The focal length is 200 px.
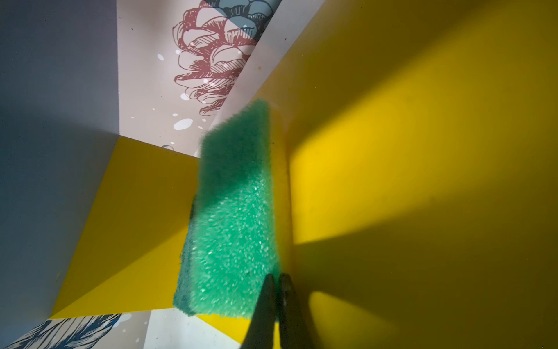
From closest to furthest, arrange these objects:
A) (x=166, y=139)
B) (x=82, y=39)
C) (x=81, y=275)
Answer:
1. (x=82, y=39)
2. (x=81, y=275)
3. (x=166, y=139)

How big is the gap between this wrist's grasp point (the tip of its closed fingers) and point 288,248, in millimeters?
16

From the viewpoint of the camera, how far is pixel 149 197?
26.8cm

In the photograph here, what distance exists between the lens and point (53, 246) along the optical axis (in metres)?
0.161

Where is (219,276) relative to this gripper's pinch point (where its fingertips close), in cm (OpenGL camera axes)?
(-3.5, -0.6, -2.0)

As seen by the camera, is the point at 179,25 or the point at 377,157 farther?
the point at 179,25

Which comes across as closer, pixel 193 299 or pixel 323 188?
pixel 323 188

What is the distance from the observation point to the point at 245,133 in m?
0.128

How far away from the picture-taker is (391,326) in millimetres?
61

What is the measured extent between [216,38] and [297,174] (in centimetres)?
32.2

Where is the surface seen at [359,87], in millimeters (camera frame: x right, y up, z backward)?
(39, 38, -93)

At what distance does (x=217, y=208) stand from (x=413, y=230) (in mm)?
106

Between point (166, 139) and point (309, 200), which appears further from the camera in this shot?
point (166, 139)

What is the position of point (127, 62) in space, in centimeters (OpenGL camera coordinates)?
(-28.1, 19.2, -36.6)

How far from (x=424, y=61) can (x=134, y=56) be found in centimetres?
45.5

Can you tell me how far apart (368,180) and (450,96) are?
0.116 ft

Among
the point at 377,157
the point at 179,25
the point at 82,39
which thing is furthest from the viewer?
the point at 179,25

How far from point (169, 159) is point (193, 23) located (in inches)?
8.11

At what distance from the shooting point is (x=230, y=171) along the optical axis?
0.424ft

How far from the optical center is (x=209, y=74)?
15.15 inches

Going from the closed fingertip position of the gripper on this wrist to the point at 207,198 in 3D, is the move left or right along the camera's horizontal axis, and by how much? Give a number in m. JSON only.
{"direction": "left", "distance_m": 0.049}

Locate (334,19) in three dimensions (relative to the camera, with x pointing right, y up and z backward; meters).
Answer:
(0.036, 0.090, -0.123)

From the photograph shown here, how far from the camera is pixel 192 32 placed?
323mm

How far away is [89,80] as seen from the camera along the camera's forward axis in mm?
141

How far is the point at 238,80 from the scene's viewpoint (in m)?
0.328

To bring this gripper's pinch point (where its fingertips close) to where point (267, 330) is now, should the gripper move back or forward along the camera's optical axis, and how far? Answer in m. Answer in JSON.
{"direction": "back", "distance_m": 0.032}

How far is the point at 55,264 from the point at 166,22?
1.085 ft
